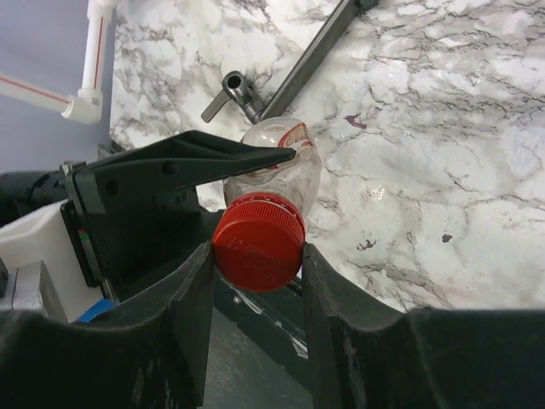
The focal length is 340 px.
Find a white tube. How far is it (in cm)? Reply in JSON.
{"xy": [18, 89], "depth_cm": 41.9}
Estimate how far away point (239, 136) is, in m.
0.461
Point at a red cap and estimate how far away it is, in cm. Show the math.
Position in the image: (258, 239)
Opposite edges: (251, 290), (265, 192)
Span in pixels = √((265 − 251)² + (290 − 192)²) = 99 px
Physical span ≈ 4.3 cm
Depth = focal length × physical span / span in pixels = 340 × 4.3 / 99 = 14.8 cm
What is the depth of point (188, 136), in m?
0.230
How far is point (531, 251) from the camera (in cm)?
27.3
